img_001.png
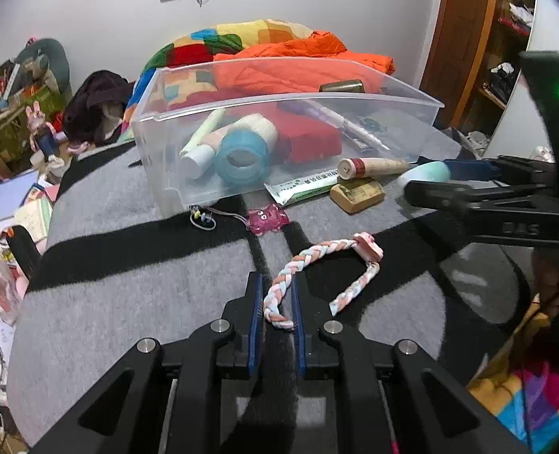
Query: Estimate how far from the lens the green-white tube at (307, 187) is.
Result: 17.2 centimeters
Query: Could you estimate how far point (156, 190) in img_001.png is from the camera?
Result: 14.2 centimeters
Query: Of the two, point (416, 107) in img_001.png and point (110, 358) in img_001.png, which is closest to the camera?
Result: point (110, 358) in img_001.png
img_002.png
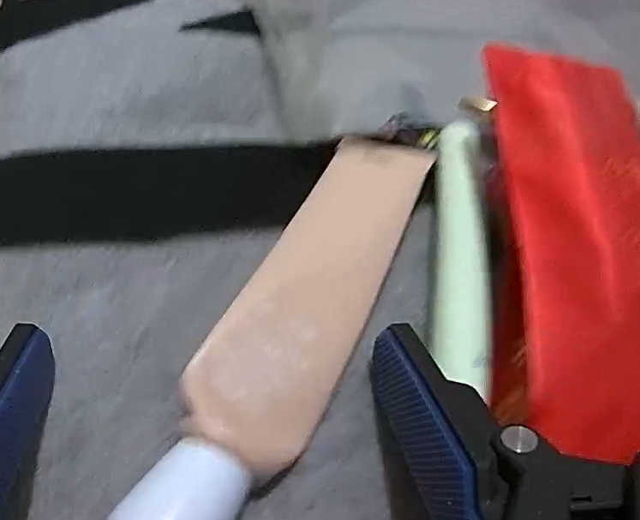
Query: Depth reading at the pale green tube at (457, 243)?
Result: 14.5 centimeters
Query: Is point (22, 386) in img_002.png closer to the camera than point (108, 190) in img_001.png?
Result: yes
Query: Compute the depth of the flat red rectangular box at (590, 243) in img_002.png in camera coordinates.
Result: 11.9 centimeters
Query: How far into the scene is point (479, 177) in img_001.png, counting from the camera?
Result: 16.1 centimeters
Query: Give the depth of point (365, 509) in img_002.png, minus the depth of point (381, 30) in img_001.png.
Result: -129.6 centimeters
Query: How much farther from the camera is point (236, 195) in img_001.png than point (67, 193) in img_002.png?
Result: 3.2 centimeters
